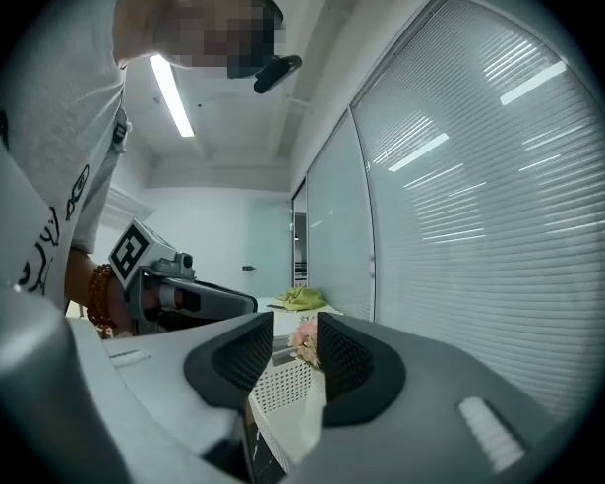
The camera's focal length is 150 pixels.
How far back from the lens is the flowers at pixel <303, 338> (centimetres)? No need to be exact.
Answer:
27 centimetres
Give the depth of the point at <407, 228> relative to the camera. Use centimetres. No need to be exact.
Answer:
60 centimetres
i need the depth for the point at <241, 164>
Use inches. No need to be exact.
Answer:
107 inches
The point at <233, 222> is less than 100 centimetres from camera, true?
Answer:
no
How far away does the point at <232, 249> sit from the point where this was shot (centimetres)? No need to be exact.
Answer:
248 centimetres
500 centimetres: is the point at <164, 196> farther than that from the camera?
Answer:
no
